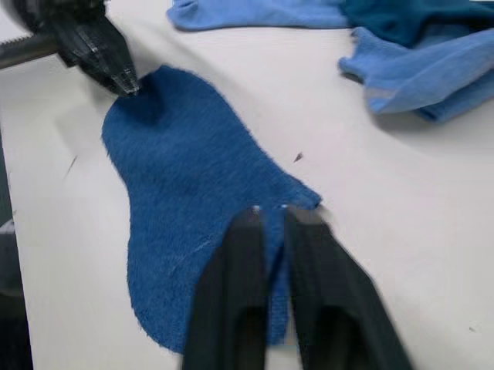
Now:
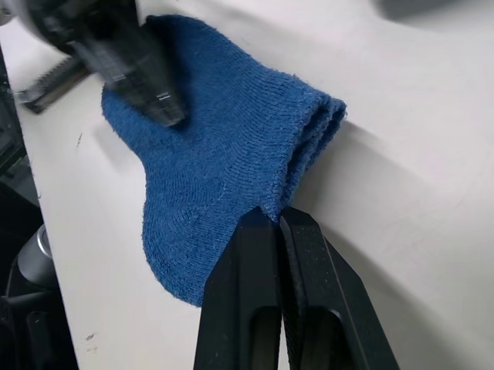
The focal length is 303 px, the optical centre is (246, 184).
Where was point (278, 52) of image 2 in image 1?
[288, 131]
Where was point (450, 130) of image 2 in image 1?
[424, 228]
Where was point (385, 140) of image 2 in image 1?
[375, 227]
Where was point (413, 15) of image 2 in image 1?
[398, 130]
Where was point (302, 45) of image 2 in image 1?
[309, 130]
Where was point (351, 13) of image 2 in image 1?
[351, 115]
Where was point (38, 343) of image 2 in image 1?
out of view
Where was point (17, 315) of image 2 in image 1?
out of view
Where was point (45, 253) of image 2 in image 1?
out of view
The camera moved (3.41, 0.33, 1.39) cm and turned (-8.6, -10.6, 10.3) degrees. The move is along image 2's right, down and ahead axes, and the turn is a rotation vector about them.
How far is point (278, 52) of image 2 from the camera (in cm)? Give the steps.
Match in image 1: (288, 131)
Lens distortion: small
Corrected for the turn = (288, 131) rotated by (8.6, 10.6, -10.3) degrees = (335, 67)
Disparity in x = 335 − 278 = 57 px
Pixels from centre = 335 − 246 = 89 px
Depth = (focal length × move right − pixels from centre × move ahead) ÷ disparity = (303 × 3.41 − 89 × 1.39) ÷ 57 = (1033.23 − 123.71) ÷ 57 = 909.52 ÷ 57 = 16.0 cm
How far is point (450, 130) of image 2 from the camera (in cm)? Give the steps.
Match in image 1: (424, 228)
Lens distortion: small
Corrected for the turn = (424, 228) rotated by (8.6, 10.6, -10.3) degrees = (510, 143)
Disparity in x = 510 − 450 = 60 px
Pixels from centre = 510 − 246 = 264 px
Depth = (focal length × move right − pixels from centre × move ahead) ÷ disparity = (303 × 3.41 − 264 × 1.39) ÷ 60 = (1033.23 − 366.96) ÷ 60 = 666.27 ÷ 60 = 11.1 cm
